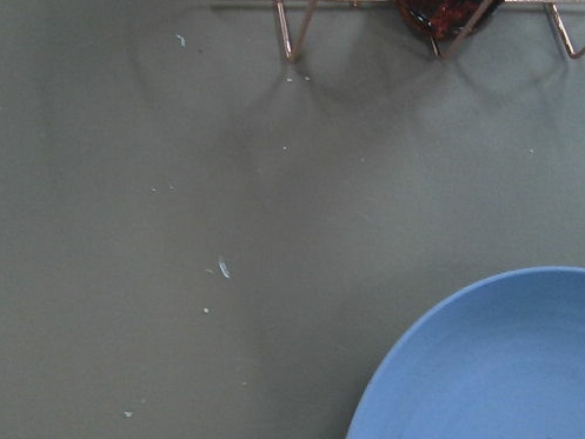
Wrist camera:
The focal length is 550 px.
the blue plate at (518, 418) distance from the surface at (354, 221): 4.7 inches
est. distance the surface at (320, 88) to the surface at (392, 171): 2.3 inches
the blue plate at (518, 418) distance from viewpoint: 9.8 inches
